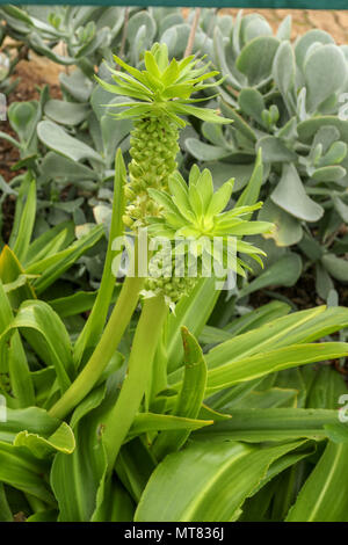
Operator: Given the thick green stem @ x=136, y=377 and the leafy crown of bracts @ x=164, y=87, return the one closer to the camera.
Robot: leafy crown of bracts
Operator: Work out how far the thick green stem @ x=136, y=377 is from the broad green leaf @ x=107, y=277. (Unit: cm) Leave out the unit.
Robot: 15.2
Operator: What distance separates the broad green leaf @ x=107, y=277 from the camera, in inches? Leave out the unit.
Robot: 39.2
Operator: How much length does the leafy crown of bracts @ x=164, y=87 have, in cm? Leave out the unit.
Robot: 10.3
